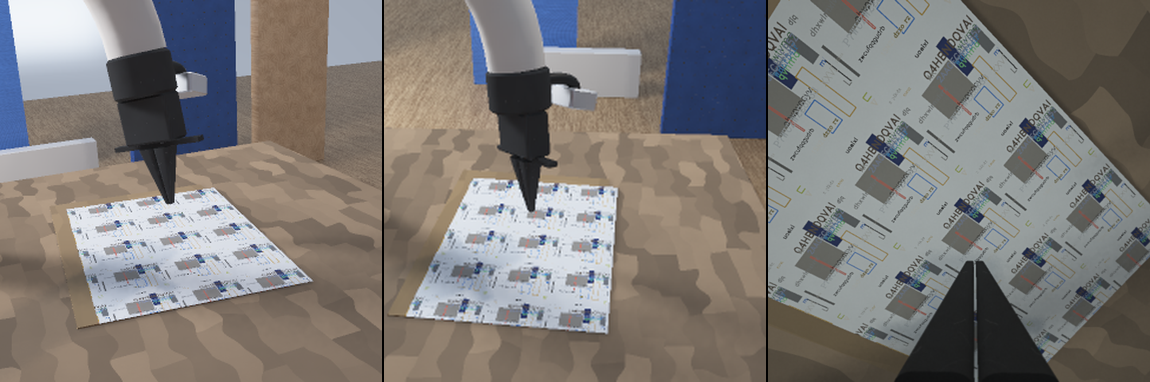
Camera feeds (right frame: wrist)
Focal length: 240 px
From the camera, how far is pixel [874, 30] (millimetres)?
The depth is 126 millimetres.

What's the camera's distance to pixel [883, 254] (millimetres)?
About 163 millimetres.

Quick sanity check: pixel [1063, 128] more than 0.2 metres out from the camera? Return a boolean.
False

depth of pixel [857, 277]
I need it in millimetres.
Close to 164 millimetres.

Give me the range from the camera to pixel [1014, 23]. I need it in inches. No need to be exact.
About 5 inches from the camera.

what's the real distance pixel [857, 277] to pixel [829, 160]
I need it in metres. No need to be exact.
Just about 0.08 metres.

